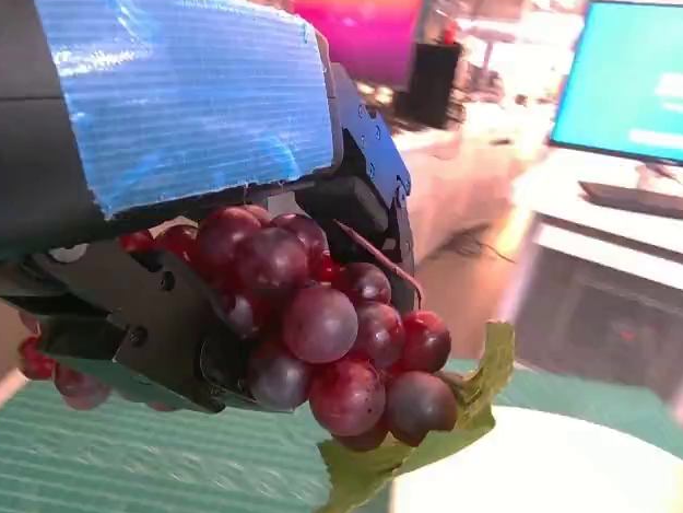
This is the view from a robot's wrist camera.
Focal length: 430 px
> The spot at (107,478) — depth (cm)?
Somewhere near 28.1 centimeters.
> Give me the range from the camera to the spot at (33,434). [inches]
Close to 11.9 inches.
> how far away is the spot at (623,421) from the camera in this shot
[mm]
Somewhere near 415 millimeters.
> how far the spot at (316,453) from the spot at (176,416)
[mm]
My estimate is 116 millimeters.
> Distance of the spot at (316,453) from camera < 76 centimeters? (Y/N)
Y
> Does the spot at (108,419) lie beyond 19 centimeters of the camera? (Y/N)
Y
